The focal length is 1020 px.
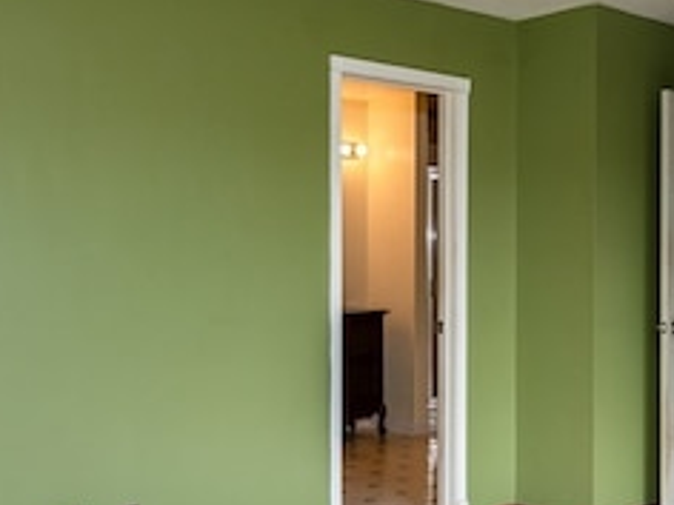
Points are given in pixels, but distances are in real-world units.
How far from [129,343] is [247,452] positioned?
2.21ft

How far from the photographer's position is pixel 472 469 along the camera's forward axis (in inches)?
186

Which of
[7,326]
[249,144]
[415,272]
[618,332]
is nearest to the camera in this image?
[7,326]

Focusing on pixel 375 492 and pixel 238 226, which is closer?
pixel 238 226

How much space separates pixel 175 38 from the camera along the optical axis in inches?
147

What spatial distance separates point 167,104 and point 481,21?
5.83 feet

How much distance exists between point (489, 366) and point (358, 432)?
2.36 meters

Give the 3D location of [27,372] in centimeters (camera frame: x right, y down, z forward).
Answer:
(-100, 39, 337)

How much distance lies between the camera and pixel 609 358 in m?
4.63

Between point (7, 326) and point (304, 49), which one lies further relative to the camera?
point (304, 49)

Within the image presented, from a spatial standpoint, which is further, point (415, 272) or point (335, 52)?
point (415, 272)

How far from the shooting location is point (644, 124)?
15.8 ft

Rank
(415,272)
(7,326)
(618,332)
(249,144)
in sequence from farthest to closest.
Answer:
(415,272), (618,332), (249,144), (7,326)

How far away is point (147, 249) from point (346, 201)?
383 centimetres

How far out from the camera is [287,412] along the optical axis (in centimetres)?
407

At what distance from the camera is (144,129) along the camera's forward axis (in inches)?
144

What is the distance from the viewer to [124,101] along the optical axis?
3.60 metres

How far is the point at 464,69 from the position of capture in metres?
4.73

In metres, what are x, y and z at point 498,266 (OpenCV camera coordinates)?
(0.78, 0.07, 4.86)

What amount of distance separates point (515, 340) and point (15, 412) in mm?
2457

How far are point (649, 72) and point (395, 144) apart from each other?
248 centimetres

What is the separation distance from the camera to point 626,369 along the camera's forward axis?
4724 millimetres

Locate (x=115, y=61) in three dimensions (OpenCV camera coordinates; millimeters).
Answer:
(-756, -656, 3581)
